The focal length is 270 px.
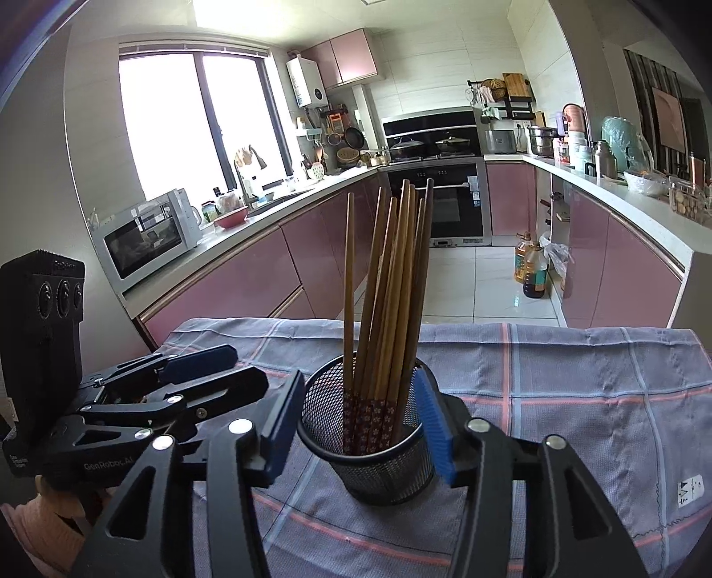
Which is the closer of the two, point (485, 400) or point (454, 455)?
point (454, 455)

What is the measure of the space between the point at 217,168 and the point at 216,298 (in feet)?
3.846

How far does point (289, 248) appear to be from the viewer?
3.861 feet

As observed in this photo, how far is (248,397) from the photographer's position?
0.122 m

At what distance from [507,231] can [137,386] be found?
2405 millimetres

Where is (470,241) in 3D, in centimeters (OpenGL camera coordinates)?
(97.4, 57.1, -215.9)

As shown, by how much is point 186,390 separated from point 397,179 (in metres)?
2.307

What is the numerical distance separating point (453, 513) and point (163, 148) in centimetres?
181.8

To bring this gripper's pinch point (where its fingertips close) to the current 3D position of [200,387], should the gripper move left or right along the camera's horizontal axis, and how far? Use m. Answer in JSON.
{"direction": "left", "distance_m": 0.074}

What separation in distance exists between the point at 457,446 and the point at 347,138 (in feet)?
9.444

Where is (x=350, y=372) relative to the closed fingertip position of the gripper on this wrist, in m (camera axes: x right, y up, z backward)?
(-0.006, -0.007, -0.052)

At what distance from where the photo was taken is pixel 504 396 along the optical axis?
218 millimetres

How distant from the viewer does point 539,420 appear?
0.183 m

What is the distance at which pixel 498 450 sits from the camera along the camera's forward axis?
0.201ft

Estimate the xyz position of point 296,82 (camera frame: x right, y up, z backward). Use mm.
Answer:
(-536, 1999, -1760)

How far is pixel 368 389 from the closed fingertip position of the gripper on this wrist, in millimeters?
52

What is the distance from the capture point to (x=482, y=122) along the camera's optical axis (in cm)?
188.3

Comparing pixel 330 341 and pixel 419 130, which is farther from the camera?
pixel 419 130

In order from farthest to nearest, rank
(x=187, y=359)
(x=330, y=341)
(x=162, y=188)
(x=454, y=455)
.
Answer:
1. (x=162, y=188)
2. (x=330, y=341)
3. (x=187, y=359)
4. (x=454, y=455)

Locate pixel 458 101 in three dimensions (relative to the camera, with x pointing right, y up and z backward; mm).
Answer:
(942, 1930, -1880)

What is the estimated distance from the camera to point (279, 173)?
6.731ft

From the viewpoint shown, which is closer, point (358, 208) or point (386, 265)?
point (386, 265)

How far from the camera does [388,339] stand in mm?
166

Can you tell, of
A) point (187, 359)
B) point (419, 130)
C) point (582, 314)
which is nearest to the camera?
point (187, 359)

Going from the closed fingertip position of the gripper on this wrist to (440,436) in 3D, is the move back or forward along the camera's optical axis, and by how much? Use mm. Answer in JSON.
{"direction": "back", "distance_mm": 54}

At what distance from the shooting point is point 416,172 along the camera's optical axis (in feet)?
6.535

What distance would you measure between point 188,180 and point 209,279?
0.970m
